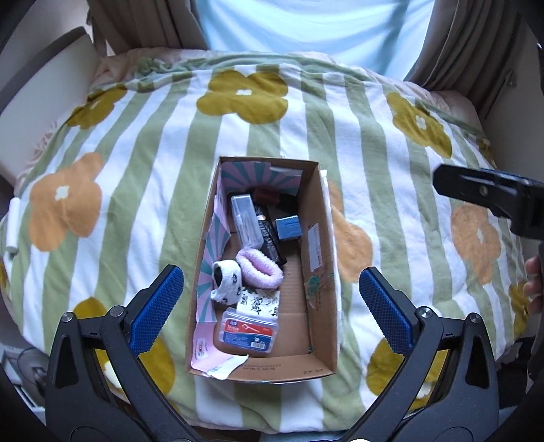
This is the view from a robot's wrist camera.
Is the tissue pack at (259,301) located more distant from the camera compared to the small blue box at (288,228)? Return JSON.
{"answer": false}
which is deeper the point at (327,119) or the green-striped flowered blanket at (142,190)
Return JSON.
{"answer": "point at (327,119)"}
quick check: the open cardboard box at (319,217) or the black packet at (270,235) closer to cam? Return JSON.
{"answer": "open cardboard box"}
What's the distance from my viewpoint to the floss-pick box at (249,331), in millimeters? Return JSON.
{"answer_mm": 236}
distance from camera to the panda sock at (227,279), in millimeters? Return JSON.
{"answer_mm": 247}
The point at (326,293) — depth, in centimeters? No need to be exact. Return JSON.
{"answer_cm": 23}
